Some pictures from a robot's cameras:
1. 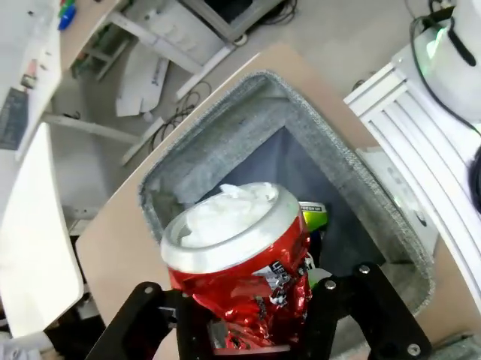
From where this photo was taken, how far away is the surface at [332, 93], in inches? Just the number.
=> 12.2
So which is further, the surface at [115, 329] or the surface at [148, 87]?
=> surface at [148, 87]
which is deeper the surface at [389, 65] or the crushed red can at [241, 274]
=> surface at [389, 65]
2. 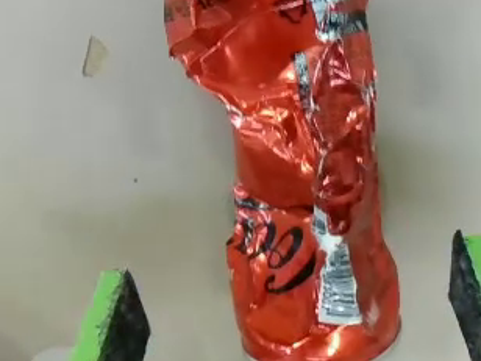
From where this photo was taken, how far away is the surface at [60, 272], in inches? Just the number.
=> 7.9
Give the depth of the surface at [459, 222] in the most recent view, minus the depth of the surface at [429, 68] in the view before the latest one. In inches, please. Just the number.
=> -5.9
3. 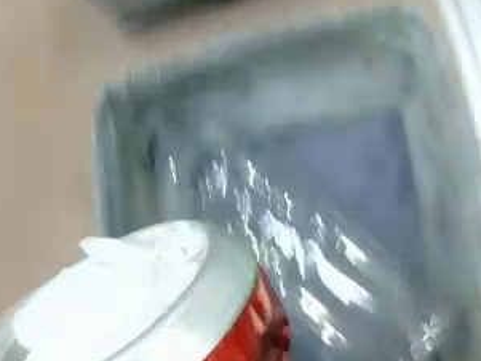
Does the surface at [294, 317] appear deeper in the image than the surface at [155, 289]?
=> Yes
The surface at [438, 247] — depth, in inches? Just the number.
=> 14.4
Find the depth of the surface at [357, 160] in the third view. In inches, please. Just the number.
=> 15.6
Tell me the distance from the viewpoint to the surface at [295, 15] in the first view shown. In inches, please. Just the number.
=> 47.7
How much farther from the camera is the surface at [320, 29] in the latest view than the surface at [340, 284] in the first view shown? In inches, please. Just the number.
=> 9.9
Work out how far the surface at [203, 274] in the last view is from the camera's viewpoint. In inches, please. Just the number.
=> 3.7
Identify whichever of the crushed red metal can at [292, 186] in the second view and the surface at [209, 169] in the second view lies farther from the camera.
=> surface at [209, 169] in the second view
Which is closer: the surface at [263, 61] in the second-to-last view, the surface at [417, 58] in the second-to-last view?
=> surface at [263, 61] in the second-to-last view
